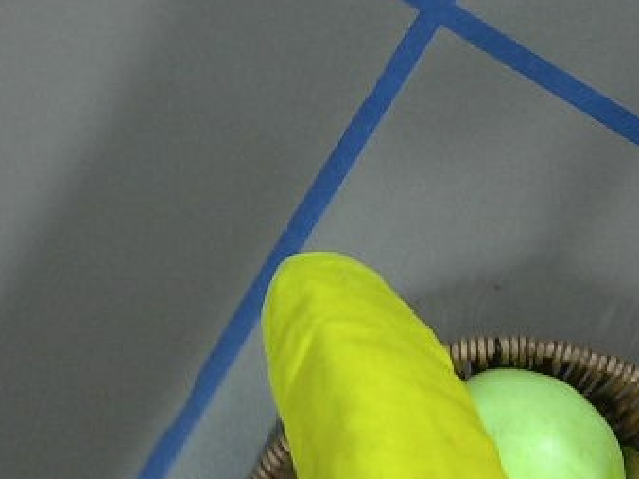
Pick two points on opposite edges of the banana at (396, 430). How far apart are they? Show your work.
Real span: about 3.8 cm
Endpoints: (291, 453), (476, 413)
Apparent span = sqrt((476 - 291)^2 + (453 - 413)^2) = 189 px
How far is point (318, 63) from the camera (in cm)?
36.4
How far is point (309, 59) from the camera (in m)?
0.364
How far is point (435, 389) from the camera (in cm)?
17.2
